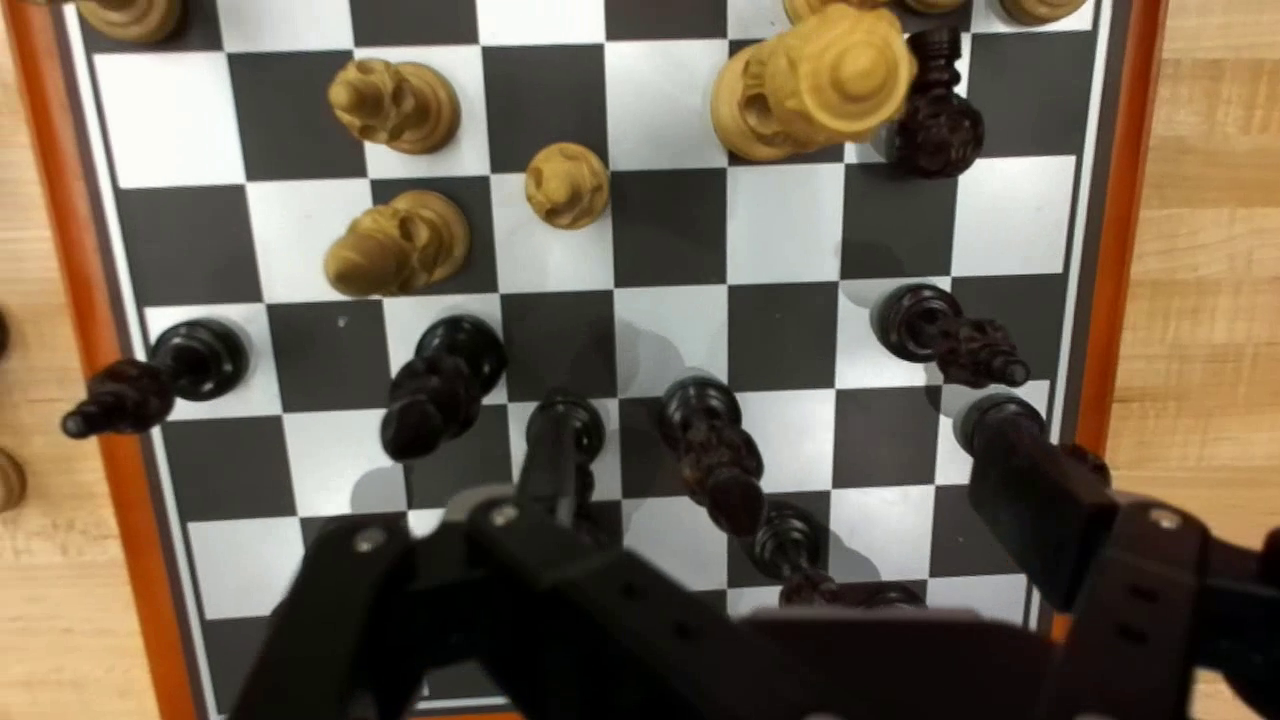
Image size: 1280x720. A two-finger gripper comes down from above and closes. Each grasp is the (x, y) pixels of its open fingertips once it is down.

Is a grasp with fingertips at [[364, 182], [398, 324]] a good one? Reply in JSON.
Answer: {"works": true}

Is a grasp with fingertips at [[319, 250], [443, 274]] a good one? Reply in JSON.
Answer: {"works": true}

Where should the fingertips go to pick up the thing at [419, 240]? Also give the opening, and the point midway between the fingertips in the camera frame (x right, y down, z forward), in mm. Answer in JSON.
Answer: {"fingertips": [[355, 173], [423, 327]], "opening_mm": 43, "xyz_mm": [-66, -29, 195]}

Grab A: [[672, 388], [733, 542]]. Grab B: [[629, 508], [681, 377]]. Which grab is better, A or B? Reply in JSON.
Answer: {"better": "A", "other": "misses"}

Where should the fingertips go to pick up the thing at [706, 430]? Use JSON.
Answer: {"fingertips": [[625, 507], [817, 422]]}

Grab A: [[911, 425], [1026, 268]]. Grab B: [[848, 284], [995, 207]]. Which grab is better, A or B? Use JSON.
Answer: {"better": "A", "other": "misses"}

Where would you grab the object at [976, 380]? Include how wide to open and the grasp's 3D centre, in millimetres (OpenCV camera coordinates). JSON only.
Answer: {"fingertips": [[917, 408], [1000, 277]], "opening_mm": 46, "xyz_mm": [96, -5, 223]}

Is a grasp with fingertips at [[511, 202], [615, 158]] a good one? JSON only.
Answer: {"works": true}

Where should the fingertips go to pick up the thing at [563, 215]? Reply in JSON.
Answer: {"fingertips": [[499, 204], [630, 177]]}

